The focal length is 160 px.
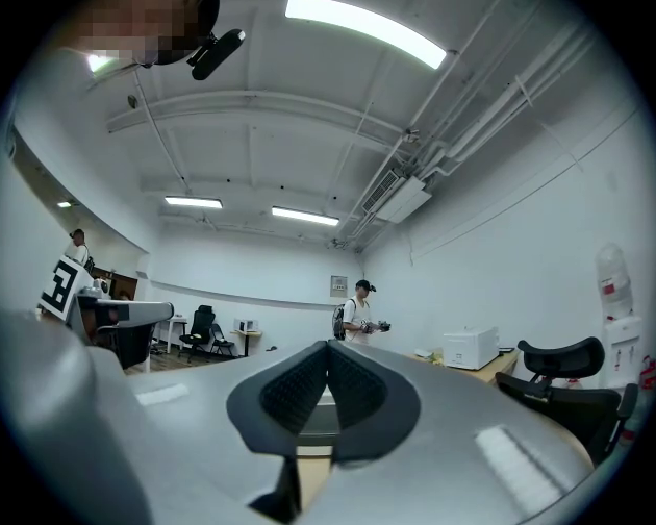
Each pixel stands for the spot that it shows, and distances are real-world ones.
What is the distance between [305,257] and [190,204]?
2881 millimetres

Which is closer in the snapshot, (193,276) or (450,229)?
(450,229)

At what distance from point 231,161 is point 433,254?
3.741 meters

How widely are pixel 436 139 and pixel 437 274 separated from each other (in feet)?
6.177

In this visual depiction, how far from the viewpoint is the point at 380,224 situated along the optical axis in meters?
3.502

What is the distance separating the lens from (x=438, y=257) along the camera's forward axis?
209.8 cm

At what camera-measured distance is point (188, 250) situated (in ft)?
10.657

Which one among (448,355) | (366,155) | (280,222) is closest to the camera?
(448,355)

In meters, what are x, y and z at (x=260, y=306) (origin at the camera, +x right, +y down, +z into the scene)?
(-1.605, 1.062, 3.495)

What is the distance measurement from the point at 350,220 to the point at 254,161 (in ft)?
7.621

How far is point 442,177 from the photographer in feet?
6.574

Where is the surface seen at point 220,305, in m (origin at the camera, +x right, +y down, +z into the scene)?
(-2.554, 1.029, 3.207)

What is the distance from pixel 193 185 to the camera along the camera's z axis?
97.74 inches

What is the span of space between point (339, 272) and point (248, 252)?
2478 millimetres

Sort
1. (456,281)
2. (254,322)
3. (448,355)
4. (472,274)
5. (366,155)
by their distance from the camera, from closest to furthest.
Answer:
(448,355)
(472,274)
(456,281)
(366,155)
(254,322)

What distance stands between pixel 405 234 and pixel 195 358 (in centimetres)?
498.4

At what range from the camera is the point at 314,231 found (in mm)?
4005

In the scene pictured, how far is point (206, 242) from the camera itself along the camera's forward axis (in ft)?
11.323

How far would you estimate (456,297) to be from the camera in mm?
1724

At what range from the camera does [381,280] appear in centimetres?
348.9

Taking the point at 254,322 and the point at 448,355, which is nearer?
the point at 448,355

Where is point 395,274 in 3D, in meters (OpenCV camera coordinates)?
(1.383, 0.247, 3.073)

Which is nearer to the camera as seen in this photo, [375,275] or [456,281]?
[456,281]
